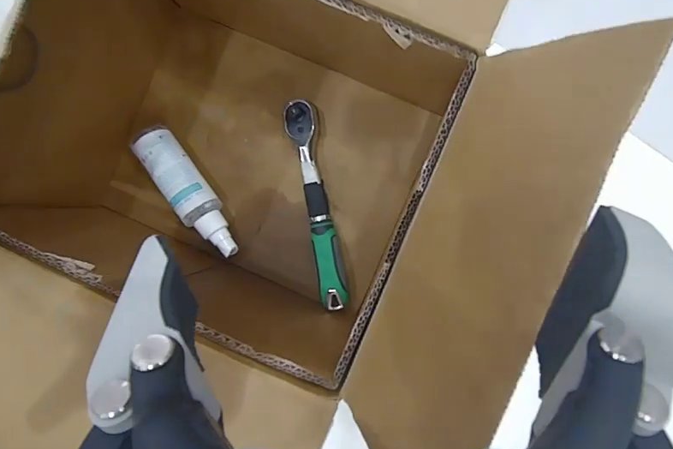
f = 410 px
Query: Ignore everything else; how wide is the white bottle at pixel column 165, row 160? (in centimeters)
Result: About 3.5 cm
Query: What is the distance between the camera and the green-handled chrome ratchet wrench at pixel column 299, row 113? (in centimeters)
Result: About 38.8 cm
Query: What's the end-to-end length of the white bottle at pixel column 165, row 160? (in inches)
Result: About 5.4 in
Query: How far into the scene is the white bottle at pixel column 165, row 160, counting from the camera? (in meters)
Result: About 0.365 m
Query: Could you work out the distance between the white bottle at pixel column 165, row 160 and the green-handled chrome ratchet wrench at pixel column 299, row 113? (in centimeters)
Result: About 12.5 cm
